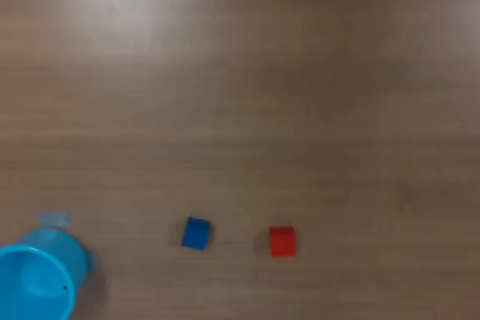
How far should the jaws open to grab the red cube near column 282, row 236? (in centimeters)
Around 2.5 cm
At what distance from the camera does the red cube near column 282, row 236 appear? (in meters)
Around 0.531 m
